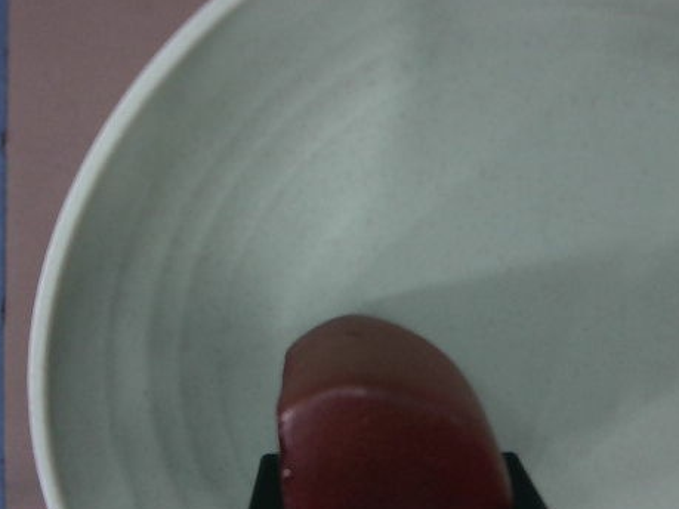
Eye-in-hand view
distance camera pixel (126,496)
14.3 centimeters

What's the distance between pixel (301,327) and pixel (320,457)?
3.5 centimeters

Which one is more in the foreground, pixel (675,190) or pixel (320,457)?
pixel (320,457)

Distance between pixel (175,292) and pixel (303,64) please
5.2 centimeters

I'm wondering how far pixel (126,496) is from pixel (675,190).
13.0 centimeters

